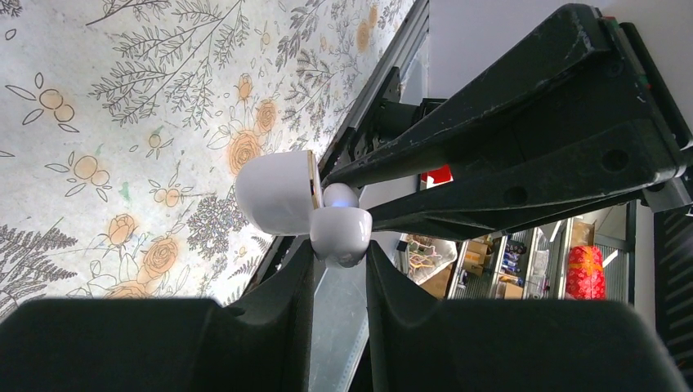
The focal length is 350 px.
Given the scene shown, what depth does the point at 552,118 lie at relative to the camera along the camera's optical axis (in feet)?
0.46

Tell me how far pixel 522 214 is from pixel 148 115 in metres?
0.21

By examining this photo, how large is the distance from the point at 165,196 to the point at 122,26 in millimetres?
103

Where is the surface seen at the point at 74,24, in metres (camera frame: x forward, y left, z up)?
(0.166, 0.131, 0.084)

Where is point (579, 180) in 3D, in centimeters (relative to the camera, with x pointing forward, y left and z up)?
(12.0, -8.0, 0.7)

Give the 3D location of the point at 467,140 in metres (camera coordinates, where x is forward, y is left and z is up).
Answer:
(0.156, -0.053, 0.027)

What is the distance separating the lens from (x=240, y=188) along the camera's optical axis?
12.6cm

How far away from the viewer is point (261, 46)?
0.29 meters

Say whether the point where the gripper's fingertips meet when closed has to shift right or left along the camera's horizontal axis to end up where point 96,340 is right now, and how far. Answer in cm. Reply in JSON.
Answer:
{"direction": "left", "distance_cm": 2.1}

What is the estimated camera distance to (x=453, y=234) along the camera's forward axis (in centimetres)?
18.3

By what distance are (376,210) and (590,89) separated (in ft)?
0.31

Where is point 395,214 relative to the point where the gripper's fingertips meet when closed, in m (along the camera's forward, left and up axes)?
(0.006, -0.023, 0.012)

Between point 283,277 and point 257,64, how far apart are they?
0.24 m

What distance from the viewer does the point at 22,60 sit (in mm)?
152

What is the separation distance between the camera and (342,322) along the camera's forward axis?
662mm

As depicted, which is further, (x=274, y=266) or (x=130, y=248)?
(x=274, y=266)

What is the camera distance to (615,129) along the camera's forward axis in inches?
4.40

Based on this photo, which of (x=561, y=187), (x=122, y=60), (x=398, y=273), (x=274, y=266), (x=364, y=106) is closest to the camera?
(x=398, y=273)

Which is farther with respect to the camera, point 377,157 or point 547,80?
point 377,157

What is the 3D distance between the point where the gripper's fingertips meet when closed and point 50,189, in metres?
0.15

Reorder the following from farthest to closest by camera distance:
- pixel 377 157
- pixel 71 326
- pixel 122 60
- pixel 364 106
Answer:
pixel 364 106, pixel 122 60, pixel 377 157, pixel 71 326

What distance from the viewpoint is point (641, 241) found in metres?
3.76

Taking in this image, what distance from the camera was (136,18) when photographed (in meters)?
0.19

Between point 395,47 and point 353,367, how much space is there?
696 millimetres

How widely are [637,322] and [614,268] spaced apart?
4.71 meters

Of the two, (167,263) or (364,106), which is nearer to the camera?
(167,263)

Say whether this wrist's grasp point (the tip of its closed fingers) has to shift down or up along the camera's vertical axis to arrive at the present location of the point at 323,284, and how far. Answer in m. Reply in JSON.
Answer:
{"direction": "down", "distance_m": 0.109}
